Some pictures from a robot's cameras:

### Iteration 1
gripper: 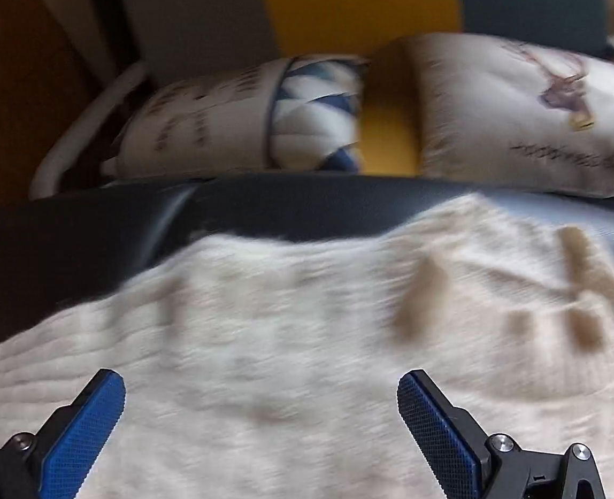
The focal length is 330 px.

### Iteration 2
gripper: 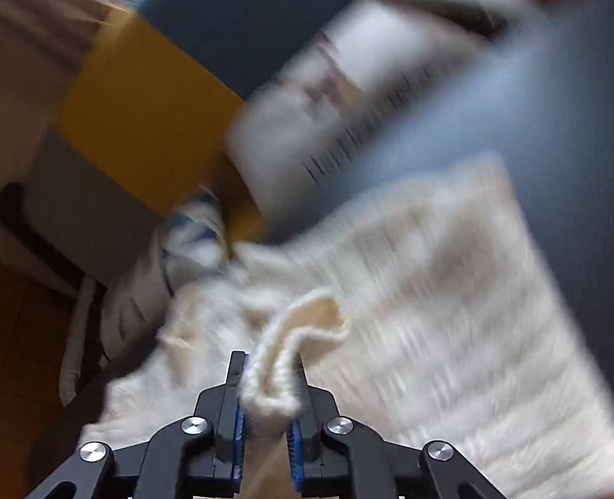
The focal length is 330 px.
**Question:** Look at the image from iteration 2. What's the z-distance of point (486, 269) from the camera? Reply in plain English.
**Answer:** Roughly 14.9 centimeters from the viewpoint.

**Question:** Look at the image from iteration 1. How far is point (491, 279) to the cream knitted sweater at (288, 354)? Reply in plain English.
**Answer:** Close to 10.8 centimeters.

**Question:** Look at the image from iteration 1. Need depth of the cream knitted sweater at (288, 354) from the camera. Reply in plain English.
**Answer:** I'd say 15.5 centimeters.

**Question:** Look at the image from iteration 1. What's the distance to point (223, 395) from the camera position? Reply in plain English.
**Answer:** Depth: 15.0 centimeters.

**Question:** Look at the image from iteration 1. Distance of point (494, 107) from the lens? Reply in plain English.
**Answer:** Estimated at 39.4 centimeters.

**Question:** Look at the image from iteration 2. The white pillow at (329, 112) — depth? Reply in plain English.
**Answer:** Somewhere near 54.6 centimeters.

